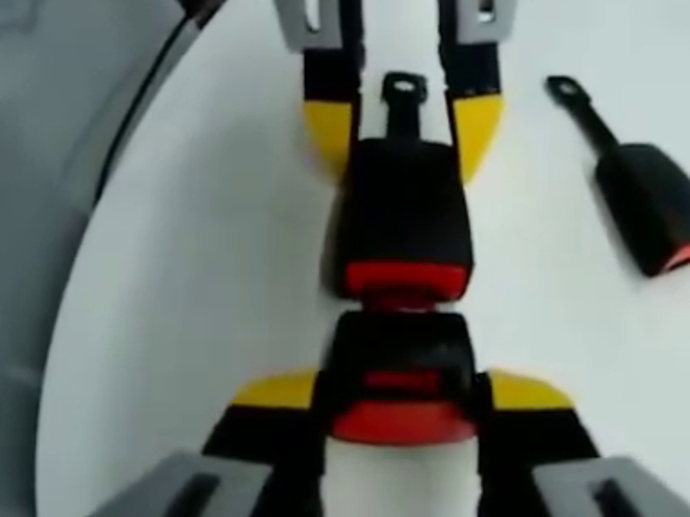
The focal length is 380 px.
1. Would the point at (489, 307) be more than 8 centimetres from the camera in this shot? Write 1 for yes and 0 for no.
1
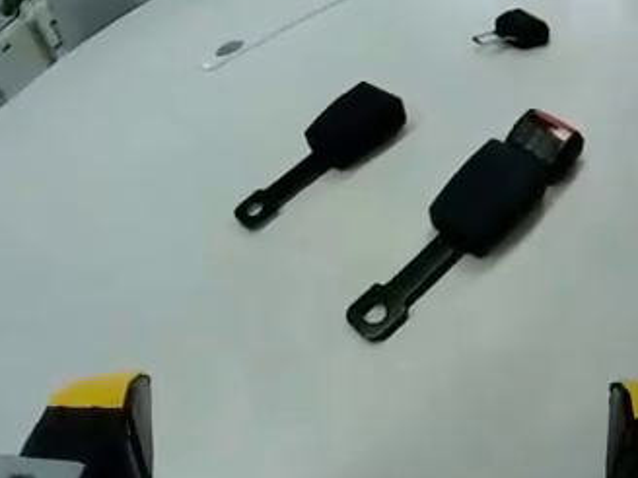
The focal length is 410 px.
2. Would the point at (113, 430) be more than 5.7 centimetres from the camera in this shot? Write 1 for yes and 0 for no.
1
